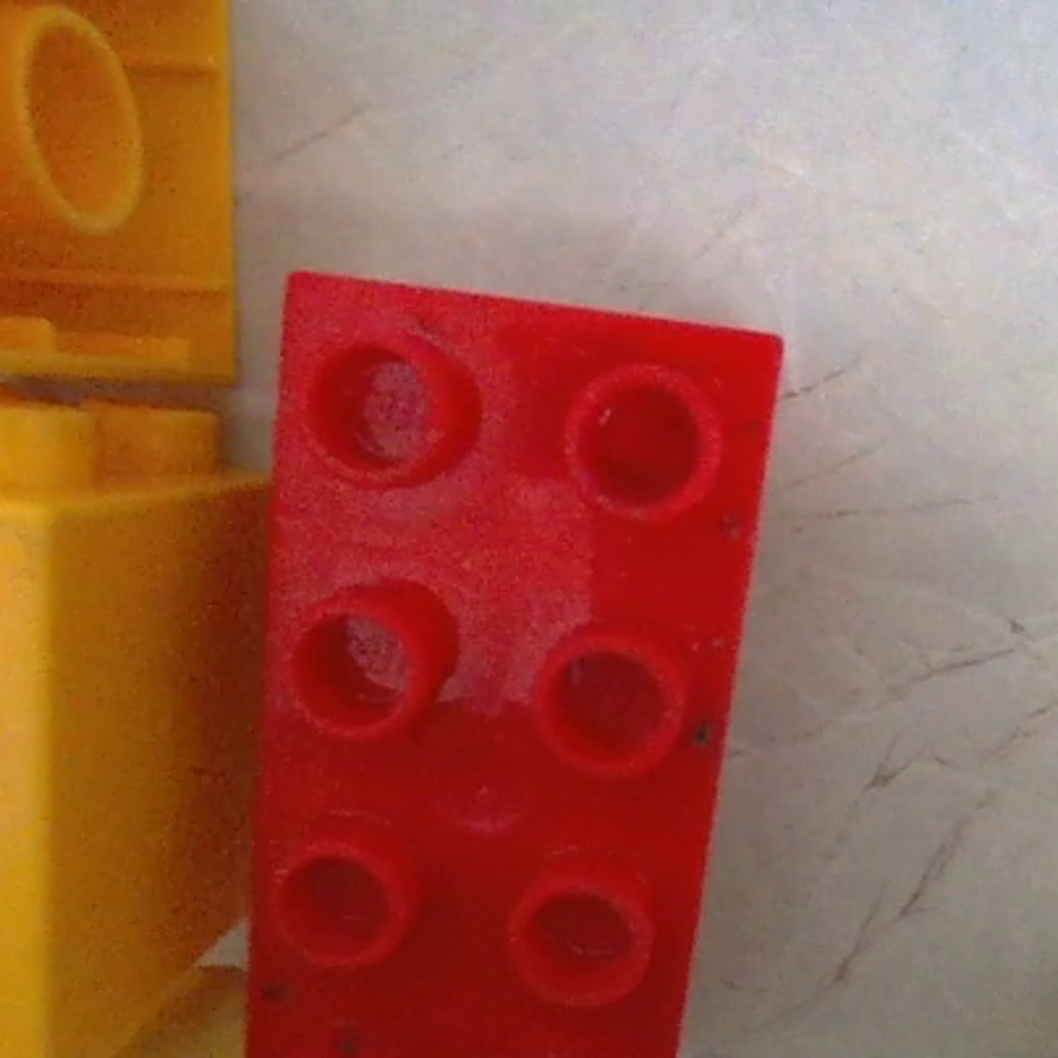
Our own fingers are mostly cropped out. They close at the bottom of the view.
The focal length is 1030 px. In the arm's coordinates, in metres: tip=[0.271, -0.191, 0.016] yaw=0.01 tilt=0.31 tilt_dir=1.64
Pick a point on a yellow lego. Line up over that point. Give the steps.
Yellow lego: pixel (56, 577)
Going straight down, the gripper lands at: (683, 1021)
Offset right in the image ~ -0.035 m
Offset up in the image ~ 0.043 m
Image right, in the arm's axes = (cos(yaw), sin(yaw)) = (cos(0.01), sin(0.01)) = (1.000, 0.010)
Image up, in the arm's axes = (-sin(yaw), cos(yaw)) = (-0.010, 1.000)
Move = offset right * image right + offset up * image up = -0.035 * (1.000, 0.010) + 0.043 * (-0.010, 1.000) = (-0.035, 0.043) m
Goal = tip + move = (0.271, -0.191) + (-0.035, 0.043) = (0.236, -0.148) m
Length of the move = sqrt((-0.035)**2 + 0.043**2) = 0.055 m
Lined up to begin with (within 0.02 m)? 0.055 >= 0.02, so no
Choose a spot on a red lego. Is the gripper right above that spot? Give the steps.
Red lego: pixel (517, 483)
Going straight down, the gripper lands at: (683, 1021)
Offset right in the image ~ -0.010 m
Offset up in the image ~ 0.048 m
Image right, in the arm's axes = (cos(yaw), sin(yaw)) = (cos(0.01), sin(0.01)) = (1.000, 0.010)
Image up, in the arm's axes = (-sin(yaw), cos(yaw)) = (-0.010, 1.000)
Move = offset right * image right + offset up * image up = -0.010 * (1.000, 0.010) + 0.048 * (-0.010, 1.000) = (-0.010, 0.048) m
Goal = tip + move = (0.271, -0.191) + (-0.010, 0.048) = (0.261, -0.143) m
Length of the move = sqrt((-0.010)**2 + 0.048**2) = 0.049 m
Lined up (within 0.02 m)? 0.049 >= 0.02, so no
